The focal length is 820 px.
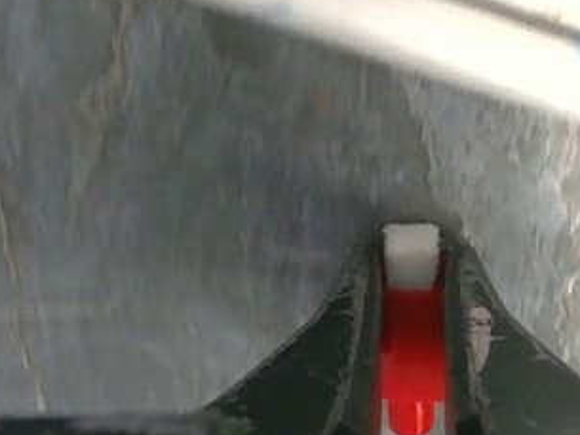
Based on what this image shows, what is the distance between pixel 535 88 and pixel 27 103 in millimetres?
86

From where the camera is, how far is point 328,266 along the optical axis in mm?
154

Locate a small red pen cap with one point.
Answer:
(411, 356)

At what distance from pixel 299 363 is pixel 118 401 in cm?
9.2

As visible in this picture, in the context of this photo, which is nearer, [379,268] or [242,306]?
[379,268]

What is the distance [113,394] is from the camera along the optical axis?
17.4cm

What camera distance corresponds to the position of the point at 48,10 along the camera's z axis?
140 millimetres

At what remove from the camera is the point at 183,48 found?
0.456ft

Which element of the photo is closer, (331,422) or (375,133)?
(331,422)

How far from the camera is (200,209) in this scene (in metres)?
0.152

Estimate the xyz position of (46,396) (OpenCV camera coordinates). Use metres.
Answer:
(-0.047, 0.035, 0.177)

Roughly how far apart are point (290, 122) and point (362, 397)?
0.070 m

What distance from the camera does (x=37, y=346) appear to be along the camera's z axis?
171 millimetres

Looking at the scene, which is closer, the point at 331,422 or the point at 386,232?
the point at 331,422

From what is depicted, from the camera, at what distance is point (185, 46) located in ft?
0.455

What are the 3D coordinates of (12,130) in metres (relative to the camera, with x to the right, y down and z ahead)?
(-0.047, -0.015, 0.151)

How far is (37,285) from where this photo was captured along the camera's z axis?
0.165 metres

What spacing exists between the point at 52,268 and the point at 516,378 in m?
0.103
